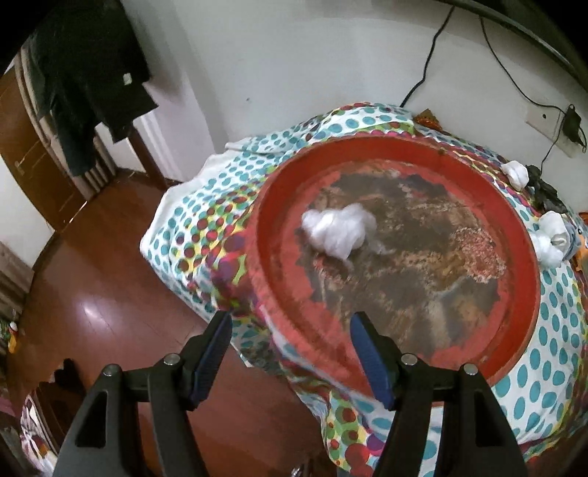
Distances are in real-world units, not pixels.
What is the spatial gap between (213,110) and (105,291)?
3.593ft

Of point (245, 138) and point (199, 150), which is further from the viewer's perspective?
point (199, 150)

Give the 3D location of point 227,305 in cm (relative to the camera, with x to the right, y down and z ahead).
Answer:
(-7.9, 6.7, 27.3)

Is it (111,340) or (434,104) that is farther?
(111,340)

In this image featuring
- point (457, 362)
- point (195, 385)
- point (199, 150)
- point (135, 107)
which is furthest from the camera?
point (199, 150)

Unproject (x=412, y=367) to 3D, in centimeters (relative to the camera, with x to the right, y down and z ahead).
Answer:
(4.4, 4.1, 6.5)

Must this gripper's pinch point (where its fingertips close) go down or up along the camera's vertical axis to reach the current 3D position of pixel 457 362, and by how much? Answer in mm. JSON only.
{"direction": "down", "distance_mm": 58}

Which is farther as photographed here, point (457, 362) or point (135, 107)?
point (135, 107)

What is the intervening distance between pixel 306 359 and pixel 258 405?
66.0 centimetres

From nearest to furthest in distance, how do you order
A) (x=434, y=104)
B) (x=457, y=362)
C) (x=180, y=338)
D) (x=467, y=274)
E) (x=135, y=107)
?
1. (x=457, y=362)
2. (x=467, y=274)
3. (x=434, y=104)
4. (x=135, y=107)
5. (x=180, y=338)

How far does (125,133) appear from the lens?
18.42 inches

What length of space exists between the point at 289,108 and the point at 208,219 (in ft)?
1.287

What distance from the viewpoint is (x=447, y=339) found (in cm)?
14.9

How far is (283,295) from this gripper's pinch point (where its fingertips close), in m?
0.060

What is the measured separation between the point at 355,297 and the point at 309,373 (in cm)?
10.5

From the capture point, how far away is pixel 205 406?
2.011 feet

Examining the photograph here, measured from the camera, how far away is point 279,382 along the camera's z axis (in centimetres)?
64.9

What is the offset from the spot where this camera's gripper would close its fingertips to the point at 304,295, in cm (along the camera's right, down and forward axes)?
(1.2, 0.2, 6.1)

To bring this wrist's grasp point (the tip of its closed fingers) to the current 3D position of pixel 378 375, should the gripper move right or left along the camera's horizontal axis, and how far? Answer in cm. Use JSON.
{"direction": "right", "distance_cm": 3.4}

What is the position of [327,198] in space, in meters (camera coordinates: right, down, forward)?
(0.044, -0.064, 0.257)

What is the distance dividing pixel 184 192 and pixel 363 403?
0.562 m

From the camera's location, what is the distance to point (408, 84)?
0.327 meters

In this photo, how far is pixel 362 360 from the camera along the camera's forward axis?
9.1 cm

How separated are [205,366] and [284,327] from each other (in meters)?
0.071

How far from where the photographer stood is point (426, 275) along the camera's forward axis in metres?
0.186

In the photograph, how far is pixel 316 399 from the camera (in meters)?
0.303

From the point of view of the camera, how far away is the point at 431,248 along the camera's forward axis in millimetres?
202
